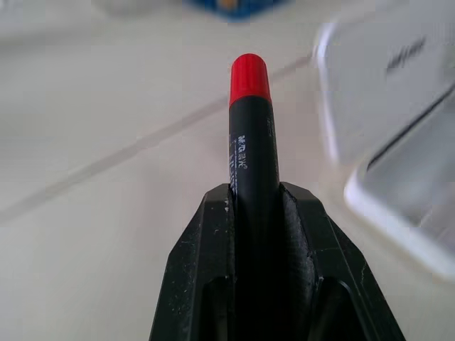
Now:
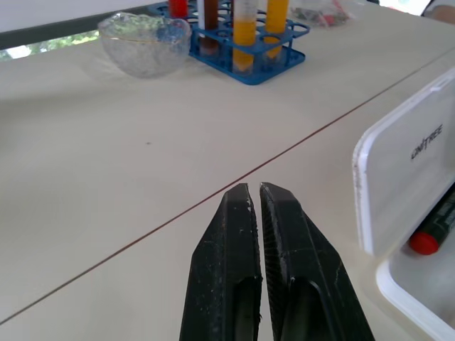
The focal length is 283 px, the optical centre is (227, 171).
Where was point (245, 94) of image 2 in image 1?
[229, 31]
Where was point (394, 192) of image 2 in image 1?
[364, 103]
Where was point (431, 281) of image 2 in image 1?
[398, 193]
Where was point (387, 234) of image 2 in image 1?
[355, 146]
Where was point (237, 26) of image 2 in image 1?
out of view
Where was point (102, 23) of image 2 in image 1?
out of view
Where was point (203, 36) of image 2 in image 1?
out of view
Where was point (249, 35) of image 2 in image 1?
out of view
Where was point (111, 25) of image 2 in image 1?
out of view
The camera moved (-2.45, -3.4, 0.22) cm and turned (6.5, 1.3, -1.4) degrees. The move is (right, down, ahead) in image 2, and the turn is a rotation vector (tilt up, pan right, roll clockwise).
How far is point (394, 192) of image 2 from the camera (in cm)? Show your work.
In image 1: (364, 103)
Lens distortion: small
Without the rotation = (364, 103) rotated by (-6.5, -1.3, 1.4) degrees = (355, 140)
Disparity in y = 140 - 192 = -52 px
Pixels from centre = 140 - 171 = -31 px
Depth = (focal length * move down - pixels from centre * move ahead) / disparity = (283 * (-3.4) - (-31) * 0.22) / (-52) = (-962.2 - (-6.82)) / (-52) = -955.38 / (-52) = 18.4 cm
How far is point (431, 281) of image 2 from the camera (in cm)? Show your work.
In image 1: (398, 193)
Lens distortion: small
Without the rotation = (398, 193) rotated by (-6.5, -1.3, 1.4) degrees = (391, 229)
Disparity in y = 229 - 281 = -52 px
Pixels from centre = 229 - 171 = 58 px
Depth = (focal length * move down - pixels from centre * move ahead) / disparity = (283 * (-3.4) - 58 * 0.22) / (-52) = (-962.2 - 12.76) / (-52) = -974.96 / (-52) = 18.7 cm
